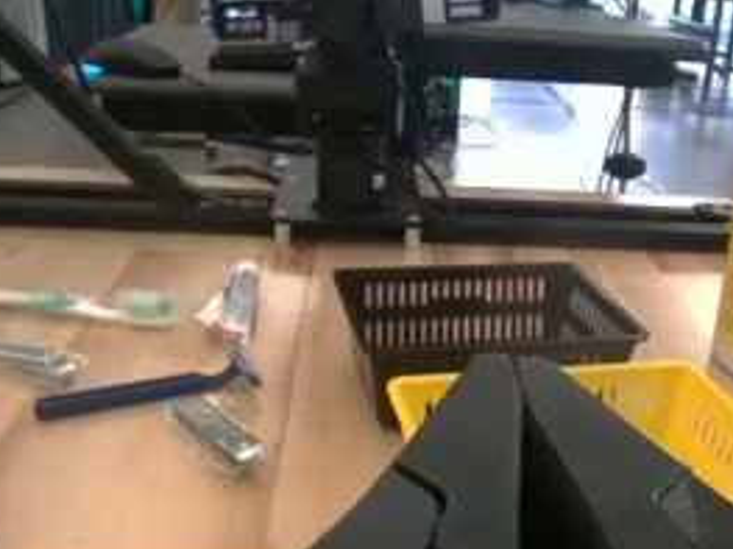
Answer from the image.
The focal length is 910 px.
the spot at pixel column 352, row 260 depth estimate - 71.4 cm
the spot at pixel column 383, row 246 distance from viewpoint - 74.2 cm
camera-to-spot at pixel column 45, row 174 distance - 86.2 cm
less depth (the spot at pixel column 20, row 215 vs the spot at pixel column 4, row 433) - the spot at pixel column 4, row 433
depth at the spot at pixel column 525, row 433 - 8.4 cm
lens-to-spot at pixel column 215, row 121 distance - 107.4 cm
